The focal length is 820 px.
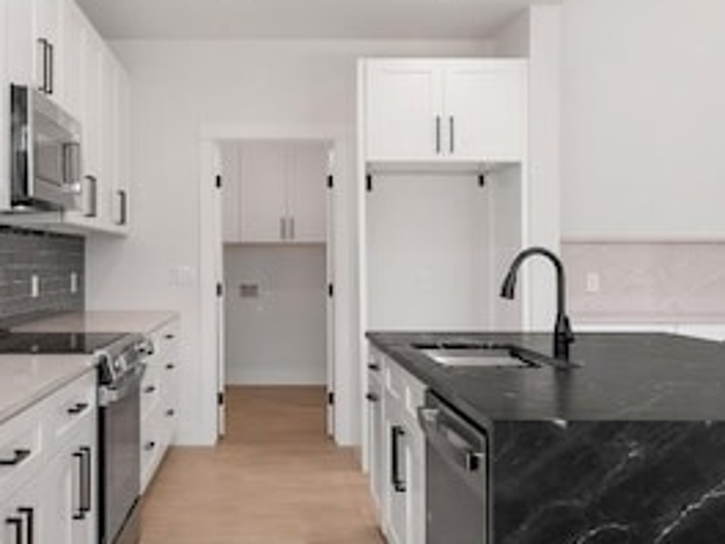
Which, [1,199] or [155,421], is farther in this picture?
[155,421]

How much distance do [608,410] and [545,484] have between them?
207mm

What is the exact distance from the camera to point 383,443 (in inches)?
135

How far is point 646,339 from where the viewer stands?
3.15 metres

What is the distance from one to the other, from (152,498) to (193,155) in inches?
88.8

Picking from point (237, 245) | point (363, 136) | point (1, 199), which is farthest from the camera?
point (237, 245)

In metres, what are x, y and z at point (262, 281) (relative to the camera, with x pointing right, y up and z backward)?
(-1.00, -0.09, -7.88)

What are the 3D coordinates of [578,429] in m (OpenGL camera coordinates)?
(0.39, -0.29, -1.60)

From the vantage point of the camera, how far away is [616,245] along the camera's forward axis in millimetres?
5315

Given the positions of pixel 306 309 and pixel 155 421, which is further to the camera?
pixel 306 309

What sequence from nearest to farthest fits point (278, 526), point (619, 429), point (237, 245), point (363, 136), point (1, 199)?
point (619, 429)
point (1, 199)
point (278, 526)
point (363, 136)
point (237, 245)

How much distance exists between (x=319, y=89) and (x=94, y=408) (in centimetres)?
325

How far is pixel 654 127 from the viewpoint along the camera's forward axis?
531cm

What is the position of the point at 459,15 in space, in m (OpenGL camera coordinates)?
(0.55, 1.52, -4.93)

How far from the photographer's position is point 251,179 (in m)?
7.23

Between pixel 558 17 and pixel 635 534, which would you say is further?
pixel 558 17

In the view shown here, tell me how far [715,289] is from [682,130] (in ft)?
3.32

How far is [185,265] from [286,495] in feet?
5.79

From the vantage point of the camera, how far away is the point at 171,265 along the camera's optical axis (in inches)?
208

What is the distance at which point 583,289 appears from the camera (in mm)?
5296

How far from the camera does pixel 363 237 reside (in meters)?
4.88

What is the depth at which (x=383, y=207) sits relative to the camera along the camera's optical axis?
213 inches

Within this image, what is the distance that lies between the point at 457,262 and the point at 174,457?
2205mm
